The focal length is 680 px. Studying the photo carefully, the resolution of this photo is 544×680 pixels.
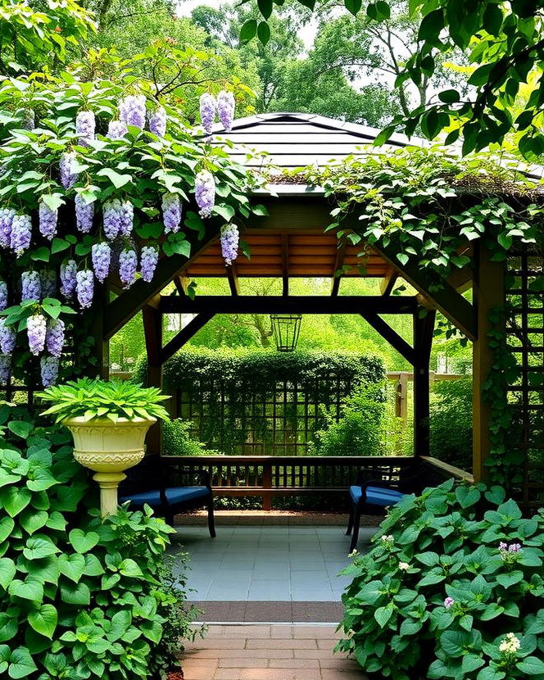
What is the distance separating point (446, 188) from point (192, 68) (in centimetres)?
202

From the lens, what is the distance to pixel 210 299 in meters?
7.36

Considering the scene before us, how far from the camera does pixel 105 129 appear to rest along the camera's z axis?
166 inches

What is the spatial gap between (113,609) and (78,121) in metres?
2.51

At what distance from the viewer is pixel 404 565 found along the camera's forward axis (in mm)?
3191

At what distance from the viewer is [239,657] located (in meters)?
3.46

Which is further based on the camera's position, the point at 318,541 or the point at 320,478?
the point at 320,478

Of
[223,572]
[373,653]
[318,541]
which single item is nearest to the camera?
[373,653]

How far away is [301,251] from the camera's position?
21.0ft

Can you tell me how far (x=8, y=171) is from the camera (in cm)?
376

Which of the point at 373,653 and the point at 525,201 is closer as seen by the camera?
the point at 373,653

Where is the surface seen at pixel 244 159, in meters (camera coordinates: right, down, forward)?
(-0.18, -1.18, 4.45)

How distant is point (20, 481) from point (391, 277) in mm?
4479

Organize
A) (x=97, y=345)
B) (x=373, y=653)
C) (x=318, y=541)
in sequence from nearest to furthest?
(x=373, y=653) < (x=97, y=345) < (x=318, y=541)

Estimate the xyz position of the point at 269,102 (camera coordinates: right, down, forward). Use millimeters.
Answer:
(-56, -6557, 18821)

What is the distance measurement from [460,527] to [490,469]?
83cm

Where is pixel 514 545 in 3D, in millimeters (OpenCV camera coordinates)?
(1075, 908, 3019)

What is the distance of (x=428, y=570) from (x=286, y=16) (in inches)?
736

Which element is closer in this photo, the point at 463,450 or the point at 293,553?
the point at 293,553

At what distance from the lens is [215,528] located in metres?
7.03

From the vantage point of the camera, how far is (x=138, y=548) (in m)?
3.23

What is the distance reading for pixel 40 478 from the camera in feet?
10.3

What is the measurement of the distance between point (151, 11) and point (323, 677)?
1248cm
